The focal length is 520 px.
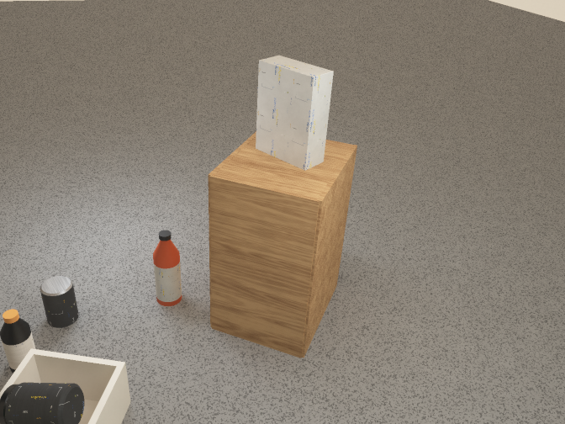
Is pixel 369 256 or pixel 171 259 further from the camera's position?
pixel 369 256

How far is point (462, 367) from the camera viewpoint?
1250mm

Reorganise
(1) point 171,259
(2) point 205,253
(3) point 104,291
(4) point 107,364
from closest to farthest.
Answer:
(4) point 107,364 < (1) point 171,259 < (3) point 104,291 < (2) point 205,253

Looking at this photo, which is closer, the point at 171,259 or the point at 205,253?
the point at 171,259

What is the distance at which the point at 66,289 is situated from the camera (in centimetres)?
122.7

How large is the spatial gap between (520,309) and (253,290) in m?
0.76

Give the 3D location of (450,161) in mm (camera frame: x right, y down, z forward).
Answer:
(702, -209, 2221)

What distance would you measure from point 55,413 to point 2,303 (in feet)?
1.88

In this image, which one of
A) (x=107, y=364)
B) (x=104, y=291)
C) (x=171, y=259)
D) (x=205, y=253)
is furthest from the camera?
(x=205, y=253)

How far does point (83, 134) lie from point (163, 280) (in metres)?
1.20

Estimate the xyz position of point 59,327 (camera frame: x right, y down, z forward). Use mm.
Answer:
(-545, 282, 1263)

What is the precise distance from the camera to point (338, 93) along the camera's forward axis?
9.484 ft

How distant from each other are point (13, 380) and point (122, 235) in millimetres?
681

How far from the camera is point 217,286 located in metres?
1.23

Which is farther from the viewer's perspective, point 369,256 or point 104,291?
point 369,256

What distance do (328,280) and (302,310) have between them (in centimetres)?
17.2

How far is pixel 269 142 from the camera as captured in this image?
116.7 centimetres

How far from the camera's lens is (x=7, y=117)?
2.36 metres

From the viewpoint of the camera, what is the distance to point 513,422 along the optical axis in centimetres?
112.7

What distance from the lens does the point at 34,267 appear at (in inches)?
57.42

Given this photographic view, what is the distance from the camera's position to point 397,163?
7.142 ft

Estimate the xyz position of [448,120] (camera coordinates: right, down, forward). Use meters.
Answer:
(0.823, -0.453, 2.632)

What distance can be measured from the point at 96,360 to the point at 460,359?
833 millimetres
